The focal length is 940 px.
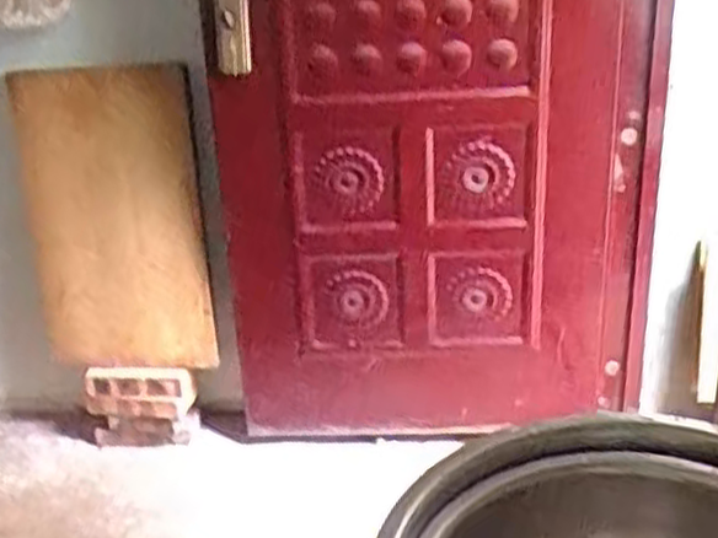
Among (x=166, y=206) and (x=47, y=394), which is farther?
(x=47, y=394)

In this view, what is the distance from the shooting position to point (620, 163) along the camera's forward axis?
5.481 feet

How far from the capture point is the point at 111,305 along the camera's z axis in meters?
1.84

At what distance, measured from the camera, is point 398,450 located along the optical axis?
1944mm

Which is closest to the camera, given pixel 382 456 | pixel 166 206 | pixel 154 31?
pixel 154 31

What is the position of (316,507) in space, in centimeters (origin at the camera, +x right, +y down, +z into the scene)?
(-8.6, 48.7, 190.6)

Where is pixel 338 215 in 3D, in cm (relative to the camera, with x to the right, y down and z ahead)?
(-3.7, -9.9, 172.4)

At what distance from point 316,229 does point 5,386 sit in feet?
2.53

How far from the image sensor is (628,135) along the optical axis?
1.59m

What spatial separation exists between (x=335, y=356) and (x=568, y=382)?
57.3cm

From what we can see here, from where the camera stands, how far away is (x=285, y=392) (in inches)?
74.98

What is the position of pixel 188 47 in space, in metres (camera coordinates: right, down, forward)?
(-0.282, -0.367, 1.548)

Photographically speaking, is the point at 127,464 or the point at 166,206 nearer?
the point at 166,206

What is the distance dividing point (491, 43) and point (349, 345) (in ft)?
2.17

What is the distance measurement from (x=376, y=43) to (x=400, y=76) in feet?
0.23

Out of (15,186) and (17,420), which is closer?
(15,186)

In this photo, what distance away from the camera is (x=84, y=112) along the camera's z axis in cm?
167.5

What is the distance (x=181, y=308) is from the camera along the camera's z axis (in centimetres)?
184.0

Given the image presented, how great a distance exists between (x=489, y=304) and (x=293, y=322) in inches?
15.84

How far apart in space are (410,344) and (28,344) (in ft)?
2.56

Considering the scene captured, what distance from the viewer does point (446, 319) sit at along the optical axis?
6.193 feet

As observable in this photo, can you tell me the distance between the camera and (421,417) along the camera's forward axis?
1951 mm

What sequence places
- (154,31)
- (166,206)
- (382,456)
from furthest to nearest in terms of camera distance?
(382,456) → (166,206) → (154,31)
